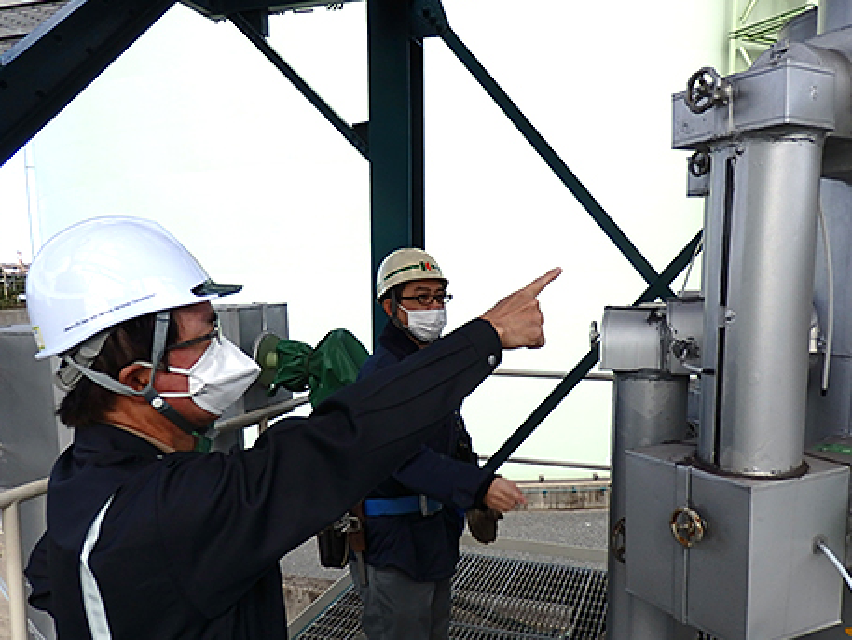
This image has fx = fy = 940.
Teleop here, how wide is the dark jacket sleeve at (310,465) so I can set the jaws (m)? ~0.15 m
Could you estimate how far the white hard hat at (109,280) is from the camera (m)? ~1.38 m
